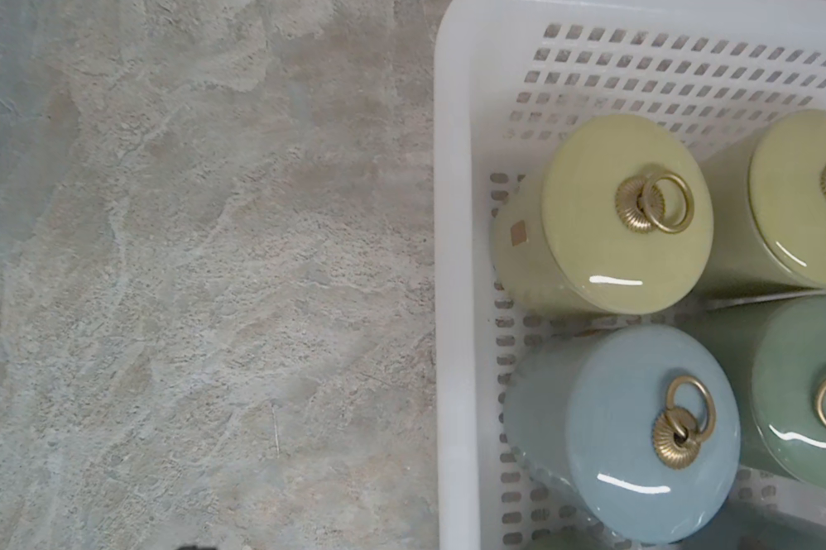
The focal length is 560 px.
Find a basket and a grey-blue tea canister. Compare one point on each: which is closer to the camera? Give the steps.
Basket: at (560, 50), depth ≈ 24.8 cm
Grey-blue tea canister: at (621, 415), depth ≈ 21.3 cm
Compare the depths: 21.3 < 24.8
Answer: grey-blue tea canister
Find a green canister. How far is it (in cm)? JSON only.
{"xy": [809, 356], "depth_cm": 23.8}
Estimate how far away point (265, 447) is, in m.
0.268
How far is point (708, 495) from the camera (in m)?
0.216
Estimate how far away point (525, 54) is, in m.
0.244
